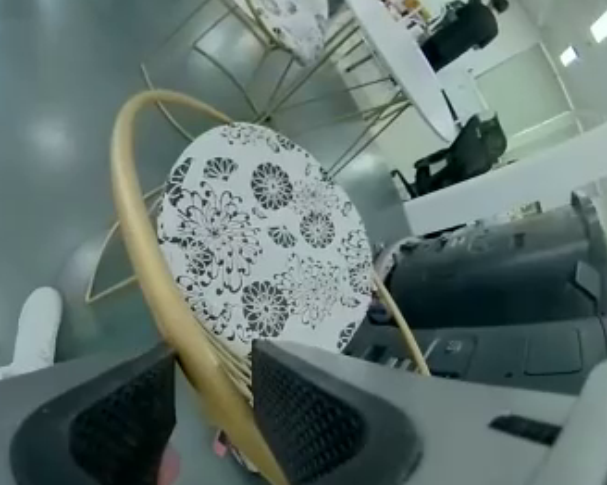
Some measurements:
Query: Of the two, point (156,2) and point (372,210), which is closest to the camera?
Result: Going with point (156,2).
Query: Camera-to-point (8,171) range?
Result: Estimated at 42.7 centimetres.
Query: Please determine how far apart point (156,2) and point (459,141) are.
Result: Somewhere around 193.3 centimetres.
